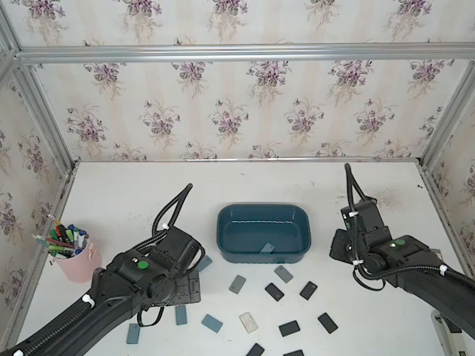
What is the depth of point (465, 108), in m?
1.07
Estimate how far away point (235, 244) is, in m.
1.01
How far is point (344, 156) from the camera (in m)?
1.27
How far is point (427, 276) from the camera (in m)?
0.55
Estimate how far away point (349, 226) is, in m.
0.69
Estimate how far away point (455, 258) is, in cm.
100.1
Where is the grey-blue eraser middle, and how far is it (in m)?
(212, 324), 0.881 m
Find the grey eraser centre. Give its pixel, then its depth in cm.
(237, 282), 94.8 cm
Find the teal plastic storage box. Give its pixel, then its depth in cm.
(242, 230), 103.4 cm
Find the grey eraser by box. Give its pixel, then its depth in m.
(283, 274), 0.964 m
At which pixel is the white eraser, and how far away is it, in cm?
(246, 319), 88.5 cm
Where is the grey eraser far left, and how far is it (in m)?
(133, 330), 0.866 m
